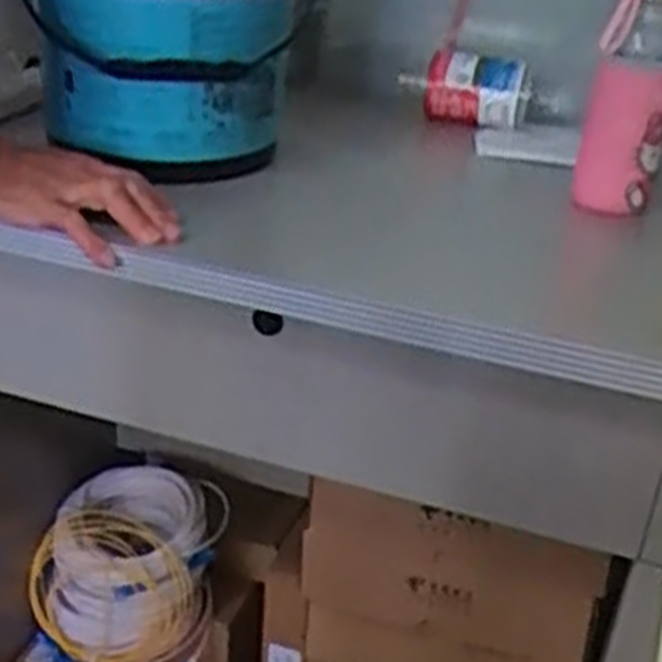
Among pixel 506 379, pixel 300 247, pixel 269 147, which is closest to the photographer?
pixel 506 379

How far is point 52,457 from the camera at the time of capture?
44.83 inches

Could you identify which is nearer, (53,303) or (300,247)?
(53,303)

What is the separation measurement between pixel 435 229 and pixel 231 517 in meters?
0.40

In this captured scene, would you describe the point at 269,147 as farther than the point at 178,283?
Yes

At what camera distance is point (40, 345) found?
0.93 metres

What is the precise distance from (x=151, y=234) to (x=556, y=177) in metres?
0.44

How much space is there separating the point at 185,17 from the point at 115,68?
7.0 cm

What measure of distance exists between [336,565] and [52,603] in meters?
0.35

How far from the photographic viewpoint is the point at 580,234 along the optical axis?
1029 mm

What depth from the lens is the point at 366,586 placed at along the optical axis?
3.312ft

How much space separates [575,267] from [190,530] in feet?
1.56

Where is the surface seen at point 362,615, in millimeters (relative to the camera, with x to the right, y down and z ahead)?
(29, 258, 1025)

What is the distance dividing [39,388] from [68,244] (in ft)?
0.60

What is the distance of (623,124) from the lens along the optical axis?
93.2cm

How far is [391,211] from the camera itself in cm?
113.8

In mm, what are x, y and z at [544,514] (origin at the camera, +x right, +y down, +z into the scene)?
(163, 141, 879)

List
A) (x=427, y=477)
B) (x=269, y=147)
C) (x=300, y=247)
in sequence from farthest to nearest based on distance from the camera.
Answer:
(x=300, y=247)
(x=269, y=147)
(x=427, y=477)

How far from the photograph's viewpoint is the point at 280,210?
1073mm

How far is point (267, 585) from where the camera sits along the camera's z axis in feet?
4.08

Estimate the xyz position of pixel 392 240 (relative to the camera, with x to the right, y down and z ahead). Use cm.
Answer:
(6.0, -8.8, 114.5)

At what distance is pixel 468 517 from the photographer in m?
0.92

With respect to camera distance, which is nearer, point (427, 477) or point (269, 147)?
point (427, 477)
